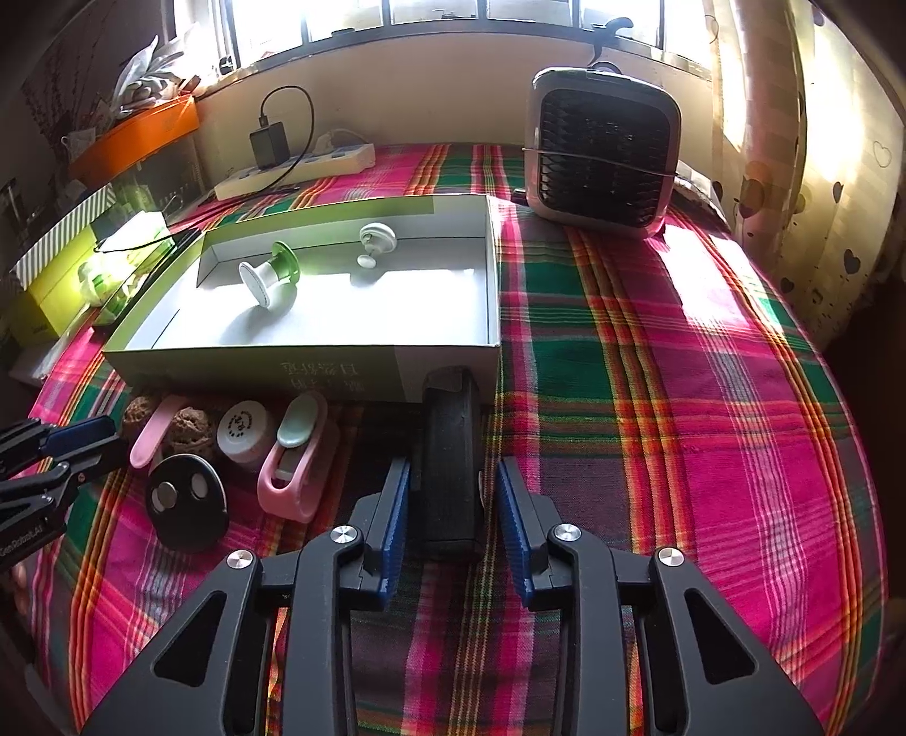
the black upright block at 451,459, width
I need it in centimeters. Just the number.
2.0
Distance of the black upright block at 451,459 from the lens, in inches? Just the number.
4.3
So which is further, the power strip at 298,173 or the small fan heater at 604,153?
power strip
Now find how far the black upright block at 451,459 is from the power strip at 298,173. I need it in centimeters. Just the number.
45.4
